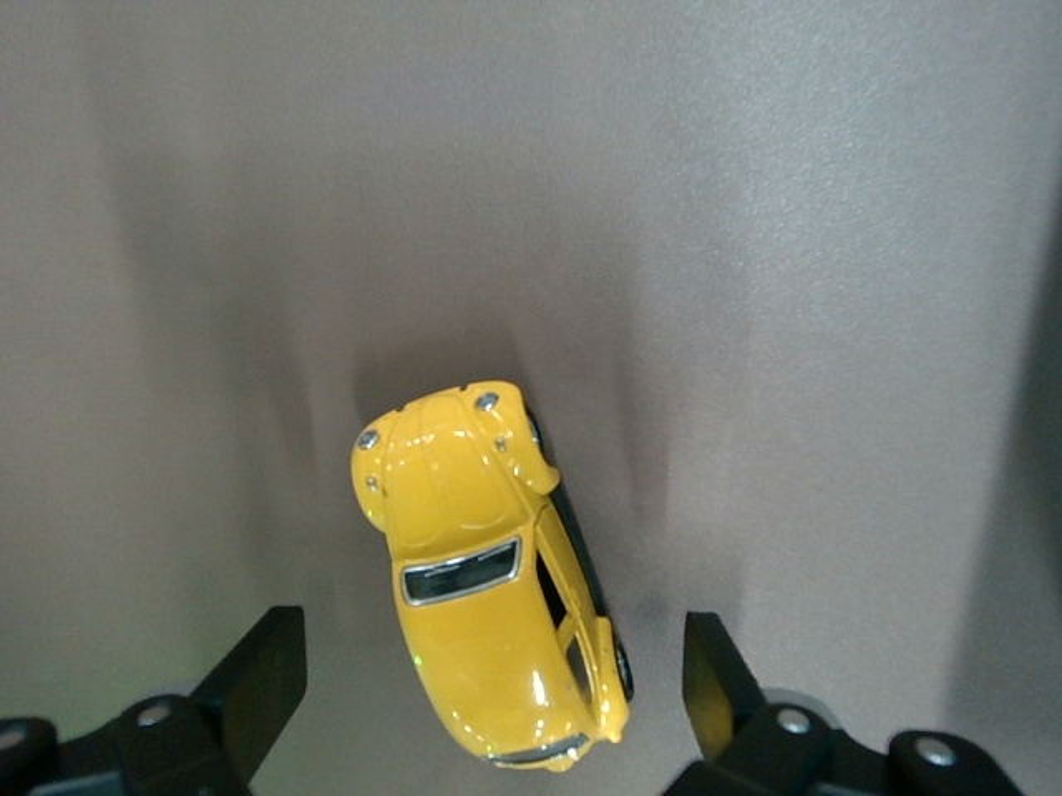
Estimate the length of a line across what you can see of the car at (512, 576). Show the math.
Real size ≈ 5.3 cm
Edge pixels: (399, 618), (586, 549)
Size in pixels = √((586 − 399)² + (618 − 549)²) = 199 px
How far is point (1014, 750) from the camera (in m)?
0.174
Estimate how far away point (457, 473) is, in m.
0.154
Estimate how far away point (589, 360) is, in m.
0.165
